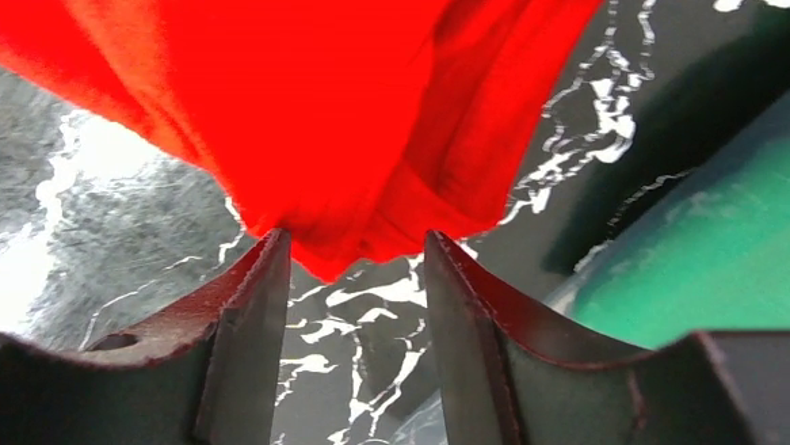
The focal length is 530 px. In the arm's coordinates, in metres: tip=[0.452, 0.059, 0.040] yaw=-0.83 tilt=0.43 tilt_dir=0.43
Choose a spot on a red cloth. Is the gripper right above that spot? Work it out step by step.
Red cloth: pixel (336, 23)
Spot straight below the gripper: (350, 221)
Offset right in the picture ≈ -0.002 m
Offset up in the picture ≈ 0.057 m
Picture right, in the arm's axes = (cos(yaw), sin(yaw)) = (cos(-0.83), sin(-0.83)) = (0.675, -0.738)
Picture up, in the arm's axes = (-sin(yaw), cos(yaw)) = (0.738, 0.675)
Move = offset right * picture right + offset up * picture up = -0.002 * (0.675, -0.738) + 0.057 * (0.738, 0.675) = (0.041, 0.040) m
Target = tip + move = (0.452, 0.059) + (0.041, 0.040) = (0.493, 0.099) m
Distance to move = sqrt(0.041^2 + 0.040^2) = 0.057 m
Lined up (within 0.02 m)? 0.057 >= 0.02, so no
